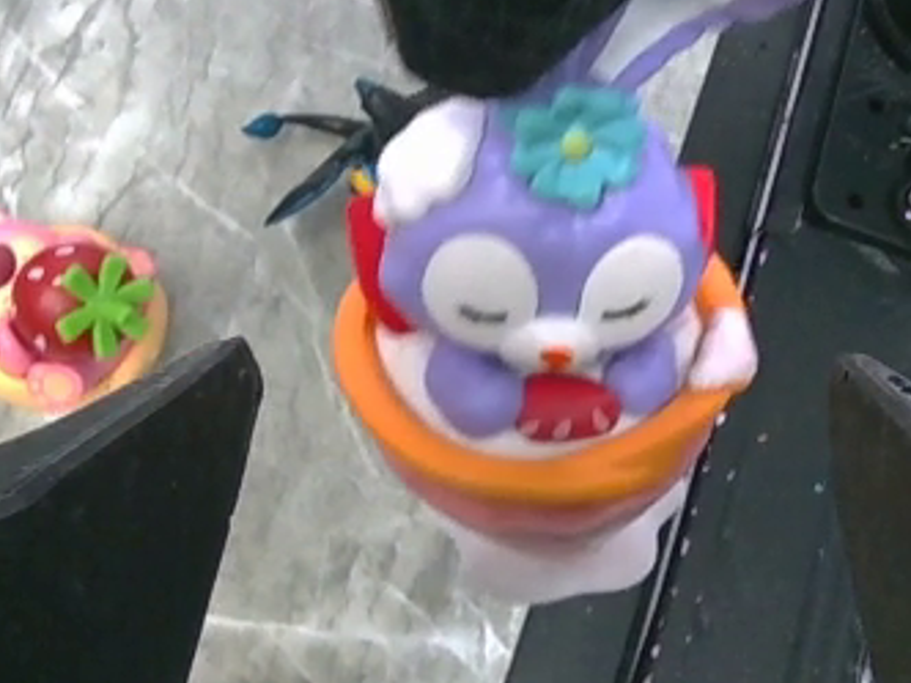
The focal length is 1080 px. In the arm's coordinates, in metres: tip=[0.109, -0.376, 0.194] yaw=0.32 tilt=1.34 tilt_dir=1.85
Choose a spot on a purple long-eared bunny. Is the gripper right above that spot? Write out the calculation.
Purple long-eared bunny: pixel (541, 220)
Going straight down, the gripper lands at: (535, 375)
Error right in the picture ≈ -0.005 m
Error up in the picture ≈ 0.002 m
Picture right, in the arm's axes = (cos(yaw), sin(yaw)) = (cos(0.32), sin(0.32)) = (0.949, 0.315)
Picture up, in the arm's axes = (-sin(yaw), cos(yaw)) = (-0.315, 0.949)
Move = error right × picture right + error up × picture up = -0.005 × (0.949, 0.315) + 0.002 × (-0.315, 0.949) = (-0.005, 0.000) m
Goal = tip + move = (0.109, -0.376) + (-0.005, 0.000) = (0.104, -0.376) m
Length of the move = √((-0.005)² + 0.000²) = 0.005 m
Lined up (within 0.02 m)? 0.005 < 0.02, so yes
